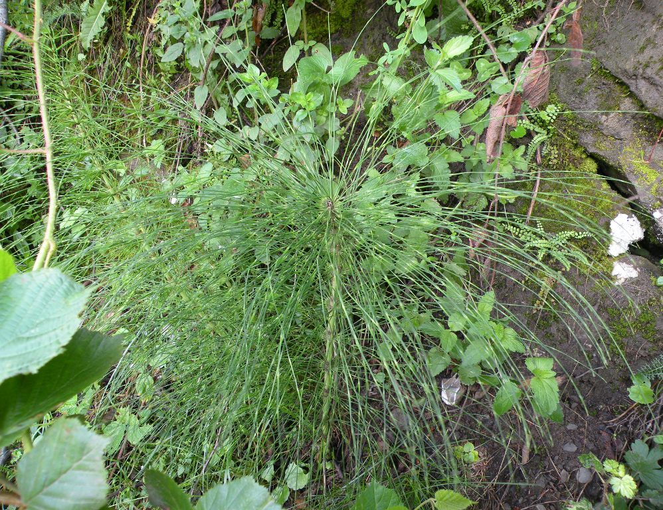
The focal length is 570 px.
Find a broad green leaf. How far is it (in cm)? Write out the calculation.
Pixel: (545, 395)
Edge pixels: (541, 377), (548, 416)
Size in pixels = √((548 - 541)² + (416 - 377)²) = 40 px
Physical size ≈ 4.6 cm
Depth = focal length × physical size / size in pixels = 570 × 4.6 / 40 = 65.5 cm
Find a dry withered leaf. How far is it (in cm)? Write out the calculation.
Pixel: (500, 119)
Edge pixels: (485, 155), (515, 94)
Size in pixels = √((515 - 485)² + (155 - 94)²) = 68 px
Physical size ≈ 9.3 cm
Depth = focal length × physical size / size in pixels = 570 × 9.3 / 68 = 78.0 cm
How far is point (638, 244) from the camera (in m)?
0.779
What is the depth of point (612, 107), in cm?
78.4
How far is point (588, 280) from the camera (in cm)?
76.7
